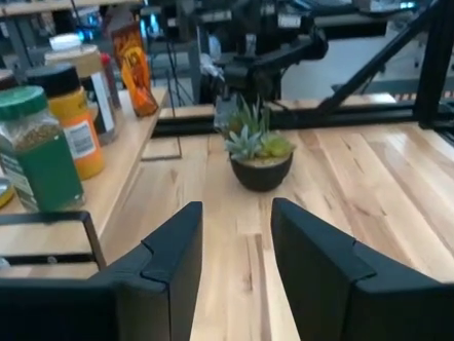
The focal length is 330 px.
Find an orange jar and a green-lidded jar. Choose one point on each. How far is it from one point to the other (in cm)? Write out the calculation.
Orange jar: at (53, 77), depth ≈ 29.5 cm
Green-lidded jar: at (26, 130), depth ≈ 24.7 cm
Difference across the image ≈ 5.2 cm
Depth difference = 29.5 - 24.7 = 4.8 cm
Straight-line distance = √(difference across the image² + depth difference²) = √(5.2² + 4.8²) = 7.1 cm
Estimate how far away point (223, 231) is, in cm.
46.8
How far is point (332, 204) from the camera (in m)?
0.497
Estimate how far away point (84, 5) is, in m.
2.083
